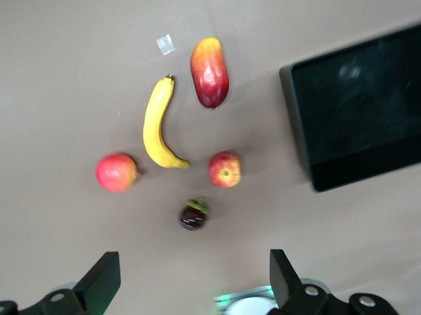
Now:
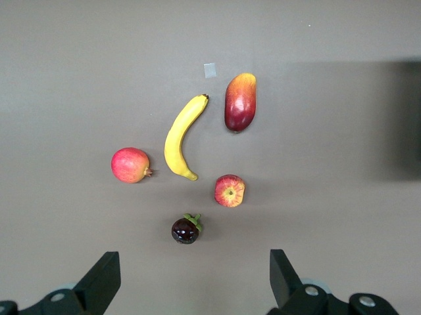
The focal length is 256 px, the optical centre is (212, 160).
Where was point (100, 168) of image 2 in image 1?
[88, 181]
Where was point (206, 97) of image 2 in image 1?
[170, 78]
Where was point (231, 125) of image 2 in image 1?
[207, 102]
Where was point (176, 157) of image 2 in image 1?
[160, 152]
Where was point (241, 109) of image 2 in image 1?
[212, 83]
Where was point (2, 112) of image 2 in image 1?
out of view
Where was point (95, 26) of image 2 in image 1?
[15, 29]
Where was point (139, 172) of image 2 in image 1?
[127, 178]
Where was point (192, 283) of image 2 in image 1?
[214, 257]
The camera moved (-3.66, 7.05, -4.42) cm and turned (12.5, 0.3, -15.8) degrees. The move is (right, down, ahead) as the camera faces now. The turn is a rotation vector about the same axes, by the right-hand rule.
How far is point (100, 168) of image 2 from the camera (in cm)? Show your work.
Match in image 1: (88, 181)
Lens distortion: small
With the camera's turn undone = (88, 181) rotated by (-12.5, -0.3, 15.8) degrees = (74, 202)
Shift in y = 202 - 168 = 34 px
Pixels from centre = 202 - 160 = 42 px
Depth = (focal length * move down - pixels from centre * move ahead) / shift = (256 * 7.05 - 42 * (-4.42)) / 34 = (1804.8 - (-185.64)) / 34 = 1990.44 / 34 = 58.5 cm
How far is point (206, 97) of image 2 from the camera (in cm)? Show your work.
Match in image 1: (170, 78)
Lens distortion: small
With the camera's turn undone = (170, 78) rotated by (-12.5, -0.3, 15.8) degrees = (186, 128)
Shift in y = 128 - 97 = 31 px
Pixels from centre = 128 - 160 = -32 px
Depth = (focal length * move down - pixels from centre * move ahead) / shift = (256 * 7.05 - (-32) * (-4.42)) / 31 = (1804.8 - 141.44) / 31 = 1663.36 / 31 = 53.7 cm
